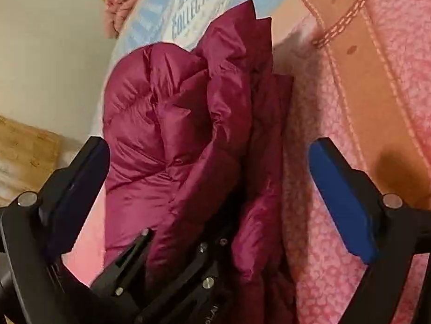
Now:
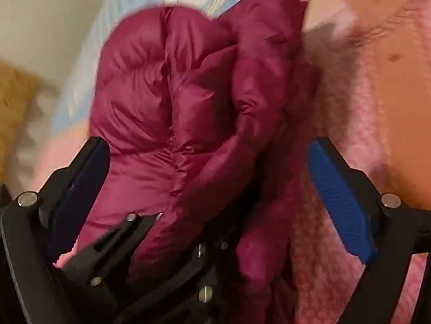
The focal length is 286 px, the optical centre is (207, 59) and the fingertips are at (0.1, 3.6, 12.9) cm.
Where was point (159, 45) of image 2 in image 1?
[145, 80]
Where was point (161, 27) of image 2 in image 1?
[144, 65]
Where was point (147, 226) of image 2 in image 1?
[155, 234]
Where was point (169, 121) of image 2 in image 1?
[162, 143]
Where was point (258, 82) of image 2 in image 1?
[223, 94]
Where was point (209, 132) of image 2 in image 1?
[192, 144]
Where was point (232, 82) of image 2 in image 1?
[207, 100]
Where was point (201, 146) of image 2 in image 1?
[187, 157]
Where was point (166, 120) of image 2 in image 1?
[161, 143]
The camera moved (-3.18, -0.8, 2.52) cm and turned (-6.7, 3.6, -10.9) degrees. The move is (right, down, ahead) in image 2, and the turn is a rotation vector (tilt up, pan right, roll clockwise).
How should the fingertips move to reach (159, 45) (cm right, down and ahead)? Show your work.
Same point in image 1: (145, 80)
Lens distortion: small
With the camera's turn undone = (145, 80) rotated by (6.7, -3.6, 10.9) degrees = (126, 33)
Disparity in x = 126 - 159 = -33 px
Pixels from centre = 126 - 207 = -81 px
Depth = (focal length · move right - pixels from centre · move ahead) / disparity = (286 · (-3.18) - (-81) · 2.52) / (-33) = (-909.48 - (-204.12)) / (-33) = -705.36 / (-33) = 21.4 cm
Right of the camera = (x - centre x) · depth / focal length = (159 - 207) · 21.4 / 286 = -3.6 cm
Down from the camera = (y - centre y) · depth / focal length = (45 - 59) · 21.4 / 286 = -1.0 cm
Offset = (right, down, depth) - fingertips = (-3.6, -1.0, 21.4) - (0.1, 3.6, 12.9) = (-3.7, -4.6, 8.5) cm
Between the fingers? no
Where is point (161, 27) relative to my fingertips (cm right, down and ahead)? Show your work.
Same point in image 1: (144, 65)
Lens distortion: small
With the camera's turn undone = (144, 65) rotated by (6.7, -3.6, 10.9) degrees = (128, 17)
Disparity in x = 128 - 161 = -33 px
Pixels from centre = 128 - 207 = -79 px
Depth = (focal length · move right - pixels from centre · move ahead) / disparity = (286 · (-3.18) - (-79) · 2.52) / (-33) = (-909.48 - (-199.08)) / (-33) = -710.4 / (-33) = 21.5 cm
Right of the camera = (x - centre x) · depth / focal length = (161 - 207) · 21.5 / 286 = -3.5 cm
Down from the camera = (y - centre y) · depth / focal length = (27 - 59) · 21.5 / 286 = -2.4 cm
Offset = (right, down, depth) - fingertips = (-3.5, -2.4, 21.5) - (0.1, 3.6, 12.9) = (-3.6, -6.0, 8.6) cm
Between the fingers? no
